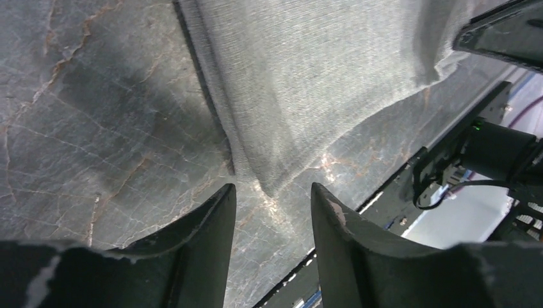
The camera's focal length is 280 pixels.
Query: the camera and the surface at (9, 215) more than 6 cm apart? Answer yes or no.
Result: yes
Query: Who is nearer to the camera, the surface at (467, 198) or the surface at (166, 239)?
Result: Closer: the surface at (166, 239)
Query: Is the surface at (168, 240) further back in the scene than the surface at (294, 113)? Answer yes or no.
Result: no
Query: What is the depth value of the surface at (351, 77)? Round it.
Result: Maybe 19 cm.
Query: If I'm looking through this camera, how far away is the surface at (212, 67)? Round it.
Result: Roughly 13 cm.
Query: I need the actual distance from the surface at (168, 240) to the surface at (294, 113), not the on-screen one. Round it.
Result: Around 11 cm.
